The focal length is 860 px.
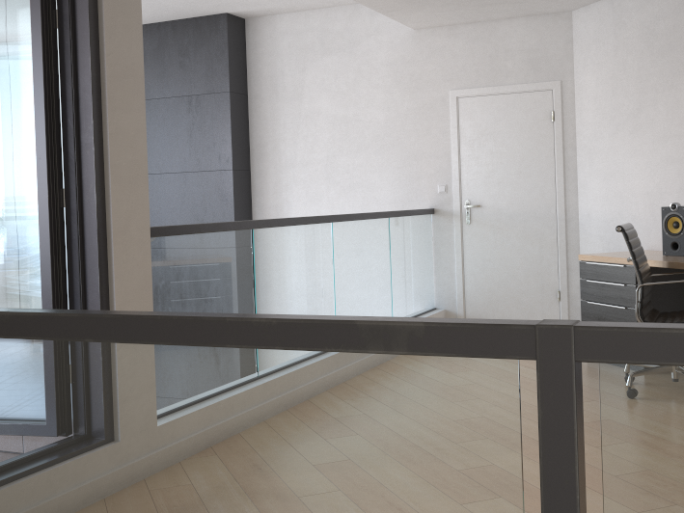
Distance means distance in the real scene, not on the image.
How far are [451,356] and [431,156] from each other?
6.41m

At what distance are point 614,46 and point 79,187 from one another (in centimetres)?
445

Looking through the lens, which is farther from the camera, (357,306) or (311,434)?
(357,306)

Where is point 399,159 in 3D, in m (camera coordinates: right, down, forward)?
(0.52, -0.88, 7.67)

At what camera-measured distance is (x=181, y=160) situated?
8.31m

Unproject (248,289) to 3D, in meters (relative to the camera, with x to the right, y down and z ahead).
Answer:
(-0.52, 0.18, 4.82)

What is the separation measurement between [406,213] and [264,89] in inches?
86.4

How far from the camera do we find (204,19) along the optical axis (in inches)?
319

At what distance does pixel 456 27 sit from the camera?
735 cm

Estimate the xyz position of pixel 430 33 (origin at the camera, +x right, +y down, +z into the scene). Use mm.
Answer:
(785, -1978, 7461)

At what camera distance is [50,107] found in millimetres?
3630

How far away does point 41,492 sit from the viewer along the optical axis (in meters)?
1.64

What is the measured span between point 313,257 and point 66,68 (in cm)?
227

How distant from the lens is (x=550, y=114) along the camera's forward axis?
23.2ft

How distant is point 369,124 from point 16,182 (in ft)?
14.7

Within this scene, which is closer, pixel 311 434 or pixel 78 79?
pixel 311 434

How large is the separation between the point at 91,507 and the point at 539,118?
6117mm

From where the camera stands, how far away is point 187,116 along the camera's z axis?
8243mm

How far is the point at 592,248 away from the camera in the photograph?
687 centimetres

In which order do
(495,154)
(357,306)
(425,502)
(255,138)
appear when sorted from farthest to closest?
1. (255,138)
2. (495,154)
3. (357,306)
4. (425,502)

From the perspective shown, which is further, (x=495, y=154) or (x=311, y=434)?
(x=495, y=154)

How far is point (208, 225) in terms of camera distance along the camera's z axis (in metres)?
4.43

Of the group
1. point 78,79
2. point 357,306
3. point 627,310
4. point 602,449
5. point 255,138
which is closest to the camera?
point 602,449
